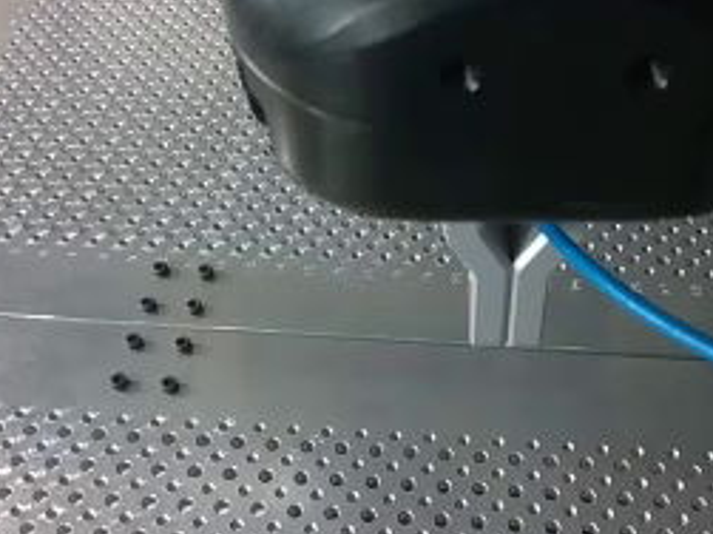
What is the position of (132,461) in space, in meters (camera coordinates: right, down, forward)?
(-0.126, 0.110, 0.498)

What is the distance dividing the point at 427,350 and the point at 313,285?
0.09 meters

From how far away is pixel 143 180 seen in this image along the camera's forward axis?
655 millimetres

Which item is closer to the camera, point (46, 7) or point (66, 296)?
point (66, 296)

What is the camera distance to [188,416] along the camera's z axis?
0.52 m

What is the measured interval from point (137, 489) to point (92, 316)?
0.13 meters

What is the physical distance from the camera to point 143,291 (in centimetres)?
58.3

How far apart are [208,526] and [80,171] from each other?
31.3 centimetres

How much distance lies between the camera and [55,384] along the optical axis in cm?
53.7

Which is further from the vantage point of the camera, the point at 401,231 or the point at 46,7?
the point at 46,7

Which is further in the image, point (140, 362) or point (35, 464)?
point (140, 362)

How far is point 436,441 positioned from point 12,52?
1.691 feet

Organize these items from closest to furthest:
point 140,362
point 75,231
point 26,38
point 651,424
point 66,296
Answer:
1. point 651,424
2. point 140,362
3. point 66,296
4. point 75,231
5. point 26,38

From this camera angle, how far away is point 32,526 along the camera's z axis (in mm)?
479

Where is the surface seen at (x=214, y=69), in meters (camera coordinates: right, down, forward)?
(-0.117, -0.164, 0.742)

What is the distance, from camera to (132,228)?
0.62 metres

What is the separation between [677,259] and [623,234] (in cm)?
4.1

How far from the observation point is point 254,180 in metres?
0.65

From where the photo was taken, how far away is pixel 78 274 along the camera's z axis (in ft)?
1.96

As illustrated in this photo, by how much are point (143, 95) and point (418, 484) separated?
413 millimetres

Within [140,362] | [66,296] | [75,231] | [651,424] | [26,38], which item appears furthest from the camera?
[26,38]

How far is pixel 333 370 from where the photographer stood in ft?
1.74

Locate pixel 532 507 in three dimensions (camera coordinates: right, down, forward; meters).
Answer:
(0.096, 0.132, 0.463)
